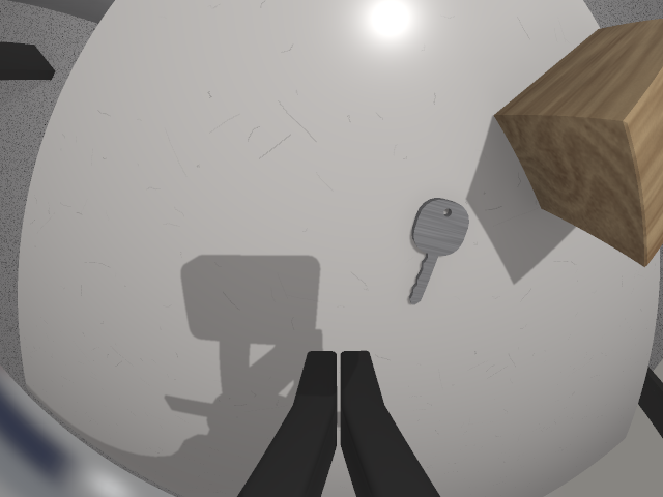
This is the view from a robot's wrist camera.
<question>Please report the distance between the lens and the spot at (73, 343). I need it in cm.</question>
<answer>It's 16.5 cm away.</answer>
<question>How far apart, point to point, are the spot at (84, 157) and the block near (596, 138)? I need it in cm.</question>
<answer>About 22.3 cm.</answer>
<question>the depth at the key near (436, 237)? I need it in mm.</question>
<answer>125 mm.</answer>
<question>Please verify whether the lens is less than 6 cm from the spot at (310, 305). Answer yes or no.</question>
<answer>no</answer>
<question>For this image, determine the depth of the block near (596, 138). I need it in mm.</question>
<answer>It's 53 mm away.</answer>
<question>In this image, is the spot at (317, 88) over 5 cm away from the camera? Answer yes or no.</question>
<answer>yes</answer>
